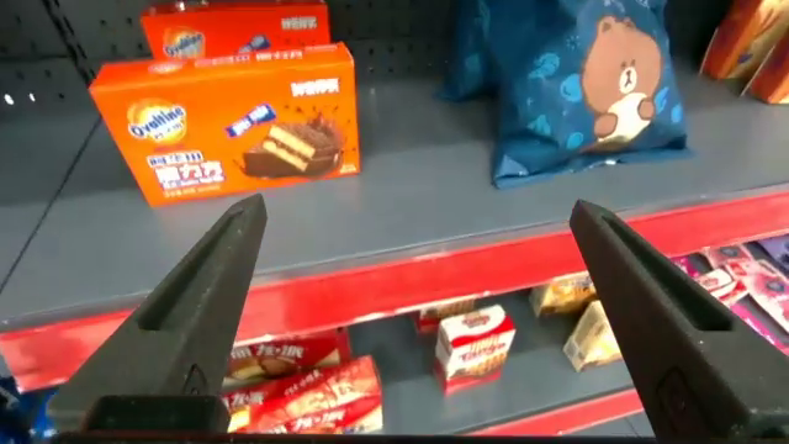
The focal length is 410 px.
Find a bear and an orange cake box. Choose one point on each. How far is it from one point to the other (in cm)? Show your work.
Bear: pixel (623, 63), depth ~ 32.4 cm
Orange cake box: pixel (231, 123), depth ~ 30.9 cm
Offset across the image ~ 31.3 cm
Depth offset = 32.4 - 30.9 = 1.5 cm
Straight-line distance = sqrt(offset across the image**2 + depth offset**2) = sqrt(31.3**2 + 1.5**2) = 31.3 cm
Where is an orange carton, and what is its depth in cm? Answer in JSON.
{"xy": [752, 28], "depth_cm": 50.7}
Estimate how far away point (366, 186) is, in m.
0.365
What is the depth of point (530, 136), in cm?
35.2
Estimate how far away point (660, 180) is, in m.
0.368
